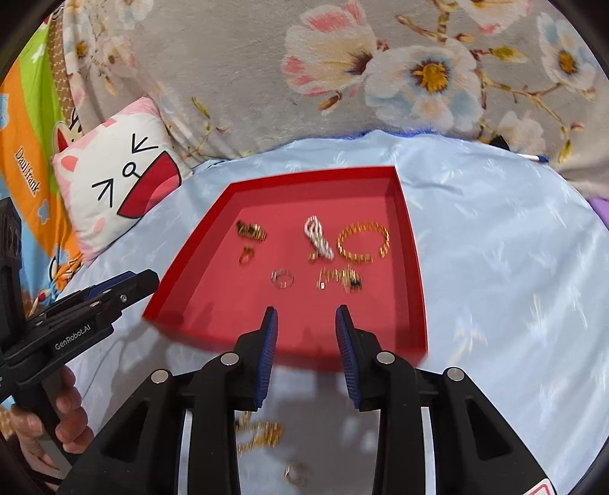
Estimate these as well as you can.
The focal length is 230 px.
Input: Give me the depth of the cat-face pillow at column 122, row 171. Give it in cm. Use a full sentence.
Output: The cat-face pillow at column 122, row 171 sits 39.3 centimetres from the camera.
Input: How far is the point at column 165, row 110 from me, looking through this camera (cm)? Use a full sentence.
Output: In camera coordinates, the point at column 165, row 110 has a depth of 45.9 centimetres.
Input: Depth estimate for the grey floral blanket at column 343, row 76, please. Give it in cm. Use a full sentence.
Output: The estimated depth of the grey floral blanket at column 343, row 76 from the camera is 32.3 centimetres.
